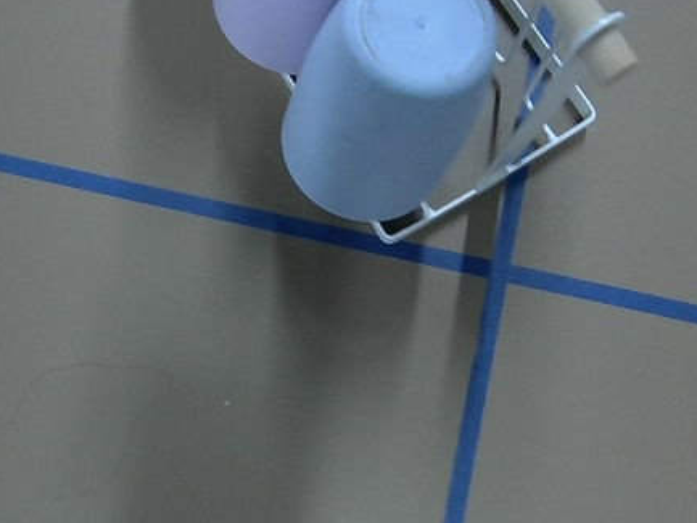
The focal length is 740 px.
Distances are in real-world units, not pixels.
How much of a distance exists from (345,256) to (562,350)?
12.3cm

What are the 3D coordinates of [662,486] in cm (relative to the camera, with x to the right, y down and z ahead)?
(15.8, 11.4, 38.0)

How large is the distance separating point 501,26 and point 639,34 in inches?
3.03

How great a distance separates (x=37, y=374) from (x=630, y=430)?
0.306 metres

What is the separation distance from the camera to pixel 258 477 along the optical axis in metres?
0.377

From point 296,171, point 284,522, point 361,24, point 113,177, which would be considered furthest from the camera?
point 113,177

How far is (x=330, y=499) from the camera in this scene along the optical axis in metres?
0.376

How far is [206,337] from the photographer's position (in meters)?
0.388

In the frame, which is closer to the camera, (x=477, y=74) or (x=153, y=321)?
(x=477, y=74)

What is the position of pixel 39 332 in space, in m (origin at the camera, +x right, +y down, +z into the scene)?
(-0.162, 0.037, 0.386)

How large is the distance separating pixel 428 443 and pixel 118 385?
0.163 m

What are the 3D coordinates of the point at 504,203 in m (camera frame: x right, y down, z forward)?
(0.084, -0.031, 0.400)

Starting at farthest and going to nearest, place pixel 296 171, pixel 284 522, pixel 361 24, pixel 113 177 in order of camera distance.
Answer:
pixel 113 177, pixel 284 522, pixel 296 171, pixel 361 24

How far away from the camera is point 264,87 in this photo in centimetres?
40.8

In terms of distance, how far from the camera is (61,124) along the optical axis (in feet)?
1.323

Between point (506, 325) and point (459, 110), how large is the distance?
0.166m

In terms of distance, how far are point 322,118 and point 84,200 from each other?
18.1cm

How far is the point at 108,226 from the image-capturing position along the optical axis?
15.57 inches

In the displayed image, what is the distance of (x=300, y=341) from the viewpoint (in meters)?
0.388

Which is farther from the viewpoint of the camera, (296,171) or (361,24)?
(296,171)

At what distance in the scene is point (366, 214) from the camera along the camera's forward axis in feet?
1.074

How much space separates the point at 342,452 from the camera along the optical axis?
38.0 centimetres
